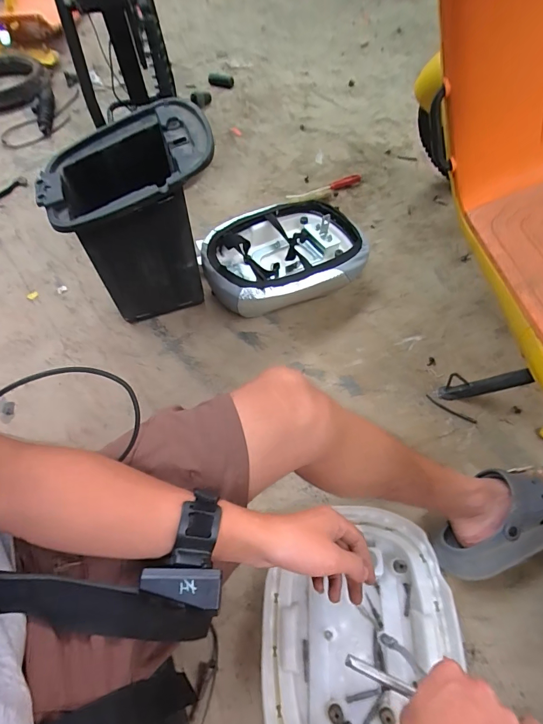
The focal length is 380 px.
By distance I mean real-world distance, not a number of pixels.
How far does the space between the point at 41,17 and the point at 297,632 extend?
187.2cm

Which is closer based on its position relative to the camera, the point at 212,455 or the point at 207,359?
the point at 212,455

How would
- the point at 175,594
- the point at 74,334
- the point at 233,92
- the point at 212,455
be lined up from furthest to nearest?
the point at 233,92 → the point at 74,334 → the point at 212,455 → the point at 175,594

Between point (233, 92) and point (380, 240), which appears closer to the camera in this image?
point (380, 240)

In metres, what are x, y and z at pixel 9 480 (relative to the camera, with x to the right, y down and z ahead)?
(-0.208, 0.094, 0.304)

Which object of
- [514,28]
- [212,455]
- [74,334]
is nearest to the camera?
[212,455]

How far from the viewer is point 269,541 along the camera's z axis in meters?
0.34

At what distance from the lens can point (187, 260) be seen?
2.420ft

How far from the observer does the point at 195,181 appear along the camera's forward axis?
1066mm

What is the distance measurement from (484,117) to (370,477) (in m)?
0.63

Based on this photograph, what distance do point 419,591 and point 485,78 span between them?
32.23 inches

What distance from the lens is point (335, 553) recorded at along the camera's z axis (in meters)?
0.35

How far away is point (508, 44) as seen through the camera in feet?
1.94

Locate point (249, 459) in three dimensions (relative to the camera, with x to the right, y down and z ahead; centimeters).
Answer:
(-2.3, 10.4, 40.9)

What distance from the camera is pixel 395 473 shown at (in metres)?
0.51

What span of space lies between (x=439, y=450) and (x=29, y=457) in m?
0.65

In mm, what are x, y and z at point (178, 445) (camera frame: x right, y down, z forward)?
(-97, 87, 398)

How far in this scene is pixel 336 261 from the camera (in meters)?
0.81

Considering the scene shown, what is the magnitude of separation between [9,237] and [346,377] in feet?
3.01

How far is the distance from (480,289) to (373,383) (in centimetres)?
37.0

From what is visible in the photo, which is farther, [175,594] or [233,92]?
[233,92]

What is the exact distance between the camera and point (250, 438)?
414 millimetres

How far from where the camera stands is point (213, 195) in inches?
40.36
